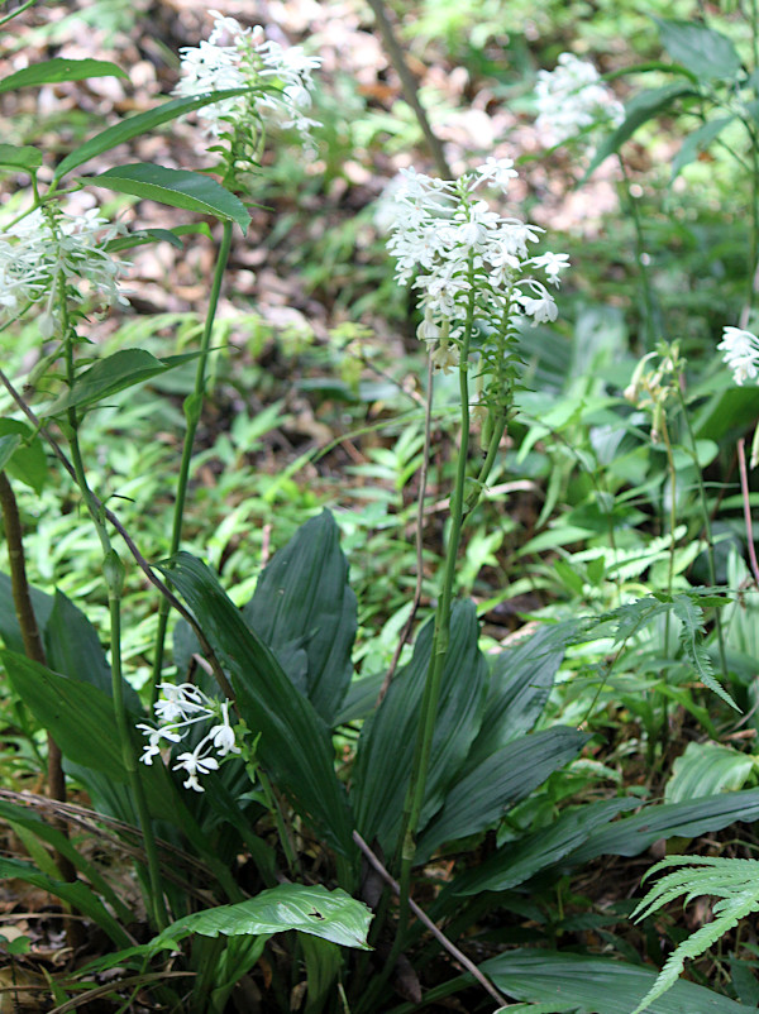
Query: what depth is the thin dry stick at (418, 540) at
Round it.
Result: 117 cm
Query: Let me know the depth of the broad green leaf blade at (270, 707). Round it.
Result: 106 cm
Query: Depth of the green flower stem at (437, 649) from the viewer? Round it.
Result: 102 cm
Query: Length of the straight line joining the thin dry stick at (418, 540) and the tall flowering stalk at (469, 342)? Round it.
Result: 23 cm
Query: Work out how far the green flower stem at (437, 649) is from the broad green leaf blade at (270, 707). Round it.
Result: 14 cm
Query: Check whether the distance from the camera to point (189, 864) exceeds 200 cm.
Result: no
